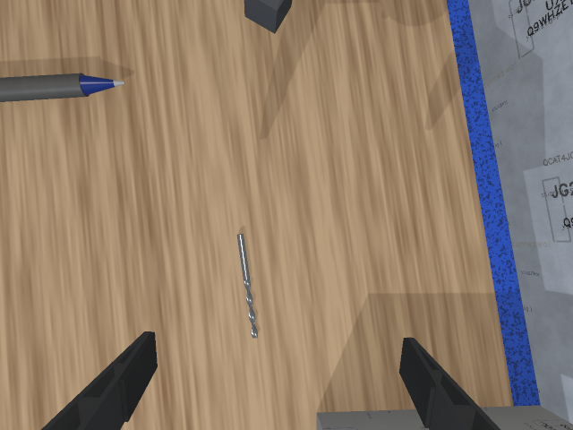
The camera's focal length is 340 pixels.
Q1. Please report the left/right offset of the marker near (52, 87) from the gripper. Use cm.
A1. 14.8 centimeters to the left

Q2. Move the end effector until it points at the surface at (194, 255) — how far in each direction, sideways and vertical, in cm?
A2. 5.9 centimeters to the left / 0.6 centimeters up

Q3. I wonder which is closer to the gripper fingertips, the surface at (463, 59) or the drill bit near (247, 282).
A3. The drill bit near (247, 282)

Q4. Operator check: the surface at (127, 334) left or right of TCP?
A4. Left

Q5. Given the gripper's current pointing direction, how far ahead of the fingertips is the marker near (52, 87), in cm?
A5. 11.1 centimeters

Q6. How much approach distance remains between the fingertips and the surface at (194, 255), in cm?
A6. 9.6 centimeters

